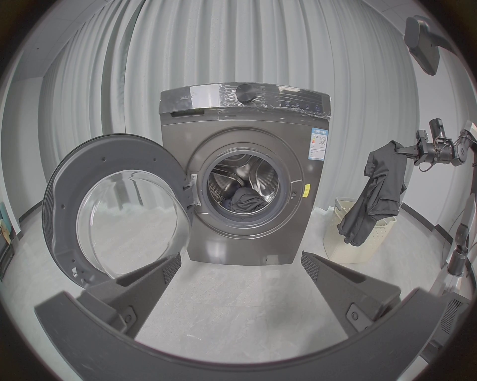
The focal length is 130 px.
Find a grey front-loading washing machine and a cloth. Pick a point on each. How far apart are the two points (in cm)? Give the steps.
Grey front-loading washing machine: at (257, 137), depth ≈ 40.6 cm
Cloth: at (246, 200), depth ≈ 64.7 cm
Offset across the image ≈ 23.1 cm
Depth offset = 64.7 - 40.6 = 24.1 cm
Straight-line distance = sqrt(offset across the image^2 + depth offset^2) = sqrt(23.1^2 + 24.1^2) = 33.4 cm
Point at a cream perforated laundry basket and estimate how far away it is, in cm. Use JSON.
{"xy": [340, 252], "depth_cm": 59.3}
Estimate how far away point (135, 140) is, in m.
0.247
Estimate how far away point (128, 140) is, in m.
0.229
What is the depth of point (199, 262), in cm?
68.3
